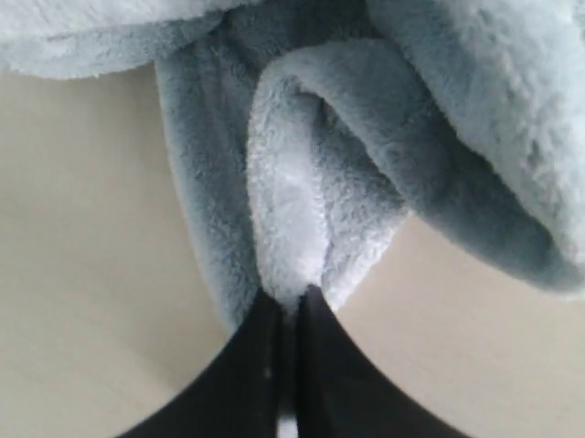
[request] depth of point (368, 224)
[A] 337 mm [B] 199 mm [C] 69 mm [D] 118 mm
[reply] D
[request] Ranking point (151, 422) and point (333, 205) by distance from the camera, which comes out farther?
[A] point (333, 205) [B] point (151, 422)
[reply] A
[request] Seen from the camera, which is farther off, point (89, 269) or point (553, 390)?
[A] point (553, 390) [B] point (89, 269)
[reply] B
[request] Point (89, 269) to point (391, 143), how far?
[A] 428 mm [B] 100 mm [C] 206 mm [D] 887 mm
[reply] B
